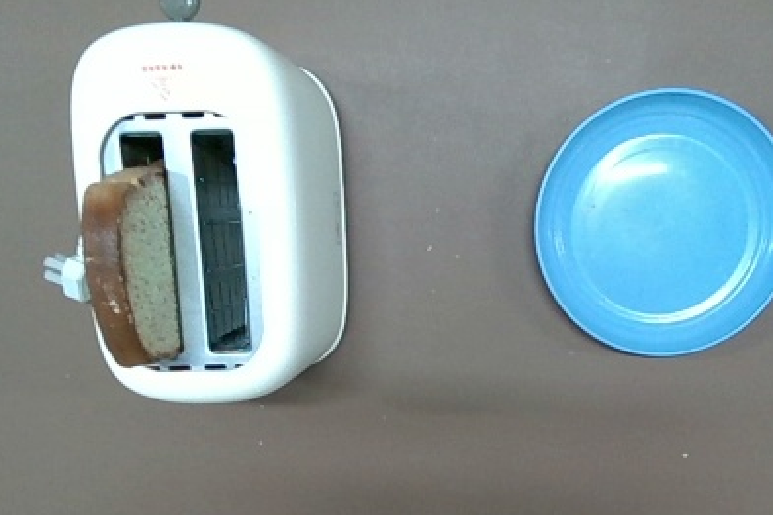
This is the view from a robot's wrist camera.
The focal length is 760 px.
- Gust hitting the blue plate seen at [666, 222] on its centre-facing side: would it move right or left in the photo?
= right
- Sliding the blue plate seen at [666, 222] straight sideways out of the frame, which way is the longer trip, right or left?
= left
